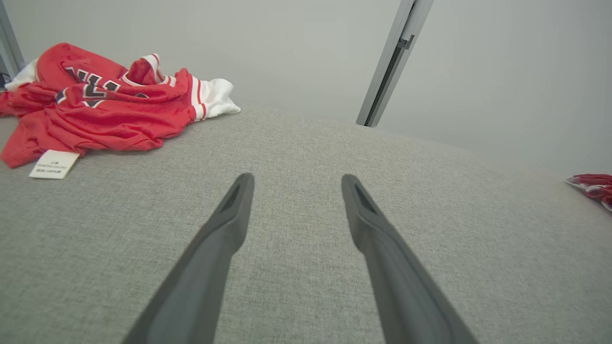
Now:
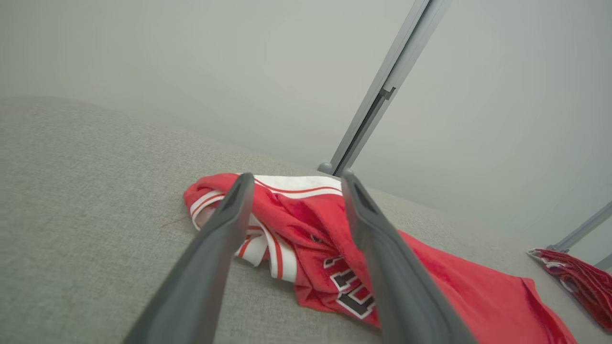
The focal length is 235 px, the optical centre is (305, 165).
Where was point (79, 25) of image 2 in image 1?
[118, 24]
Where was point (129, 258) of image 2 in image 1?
[191, 170]
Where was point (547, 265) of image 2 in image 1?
[586, 190]
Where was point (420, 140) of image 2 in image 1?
[447, 88]
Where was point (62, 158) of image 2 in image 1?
hidden
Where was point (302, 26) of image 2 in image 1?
out of view
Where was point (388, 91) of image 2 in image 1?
[407, 39]
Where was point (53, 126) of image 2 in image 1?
hidden
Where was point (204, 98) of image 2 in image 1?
[232, 74]
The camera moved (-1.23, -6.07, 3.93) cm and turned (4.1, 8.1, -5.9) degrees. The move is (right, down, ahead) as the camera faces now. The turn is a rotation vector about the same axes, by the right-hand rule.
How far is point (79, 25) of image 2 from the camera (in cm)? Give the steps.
Same point in image 1: (118, 24)
Lens distortion: too large to triangulate
Depth ≈ 49.1 cm
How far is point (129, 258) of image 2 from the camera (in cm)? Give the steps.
Same point in image 1: (191, 170)
Lens distortion: small
Corrected for the turn = (191, 170) rotated by (-4.1, -8.1, 5.9) degrees = (146, 173)
Parallax in y = 173 - 258 = -85 px
Pixels from centre = 173 - 165 = 8 px
Depth = (focal length × move down - pixels from centre × move ahead) / parallax = (235 × (-6.07) - 8 × 3.93) / (-85) = (-1426.45 - 31.44) / (-85) = -1457.89 / (-85) = 17.2 cm
